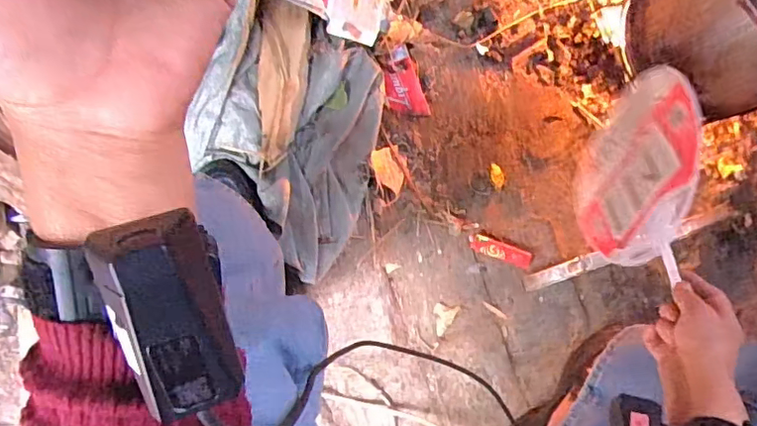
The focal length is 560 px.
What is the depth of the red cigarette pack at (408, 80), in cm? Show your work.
Edge pixels: (397, 46), (420, 116)
Physical size ≈ 10.5 cm
Size in the image = √((420 - 397)² + (116 - 46)²) = 74 px
Depth = focal length × physical size / size in the image = 560 × 10.5 / 74 = 79.5 cm
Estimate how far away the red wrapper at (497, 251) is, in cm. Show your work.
Edge pixels: (468, 238), (532, 262)
Physical size ≈ 9.6 cm
Size in the image = √((532 - 468)² + (262 - 238)²) = 68 px
Depth = focal length × physical size / size in the image = 560 × 9.6 / 68 = 79.1 cm
